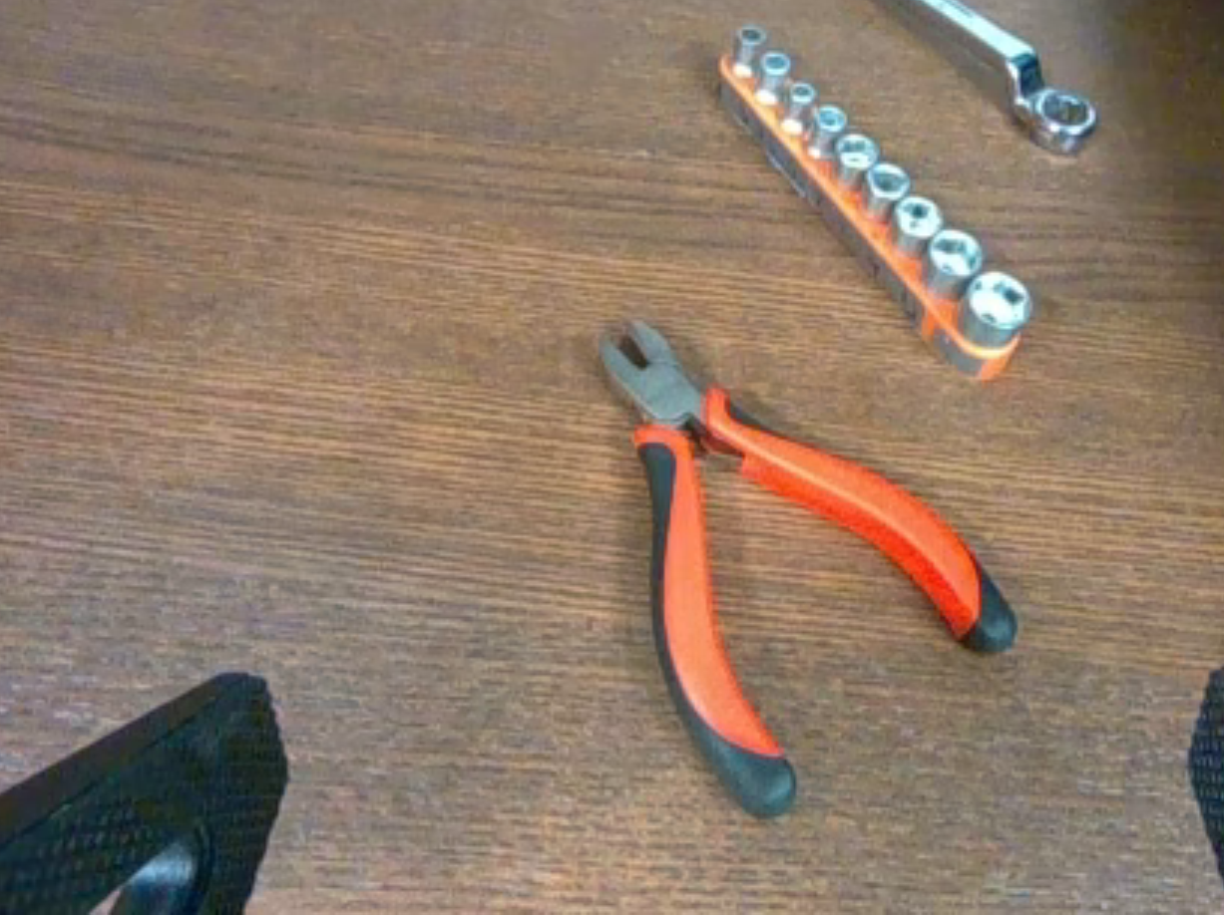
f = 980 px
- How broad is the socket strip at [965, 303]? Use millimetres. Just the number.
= 23
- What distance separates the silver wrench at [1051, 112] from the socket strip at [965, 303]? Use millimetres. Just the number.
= 93
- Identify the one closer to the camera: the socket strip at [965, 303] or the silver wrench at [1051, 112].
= socket strip
